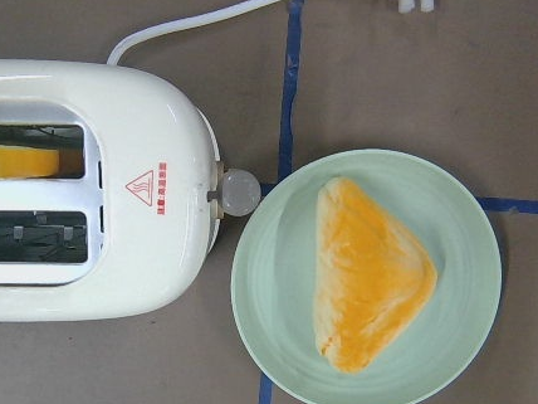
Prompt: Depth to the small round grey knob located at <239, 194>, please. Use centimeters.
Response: Approximately 30.8 centimeters.

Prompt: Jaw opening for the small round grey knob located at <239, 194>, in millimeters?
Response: Around 21 millimeters, I'd say.

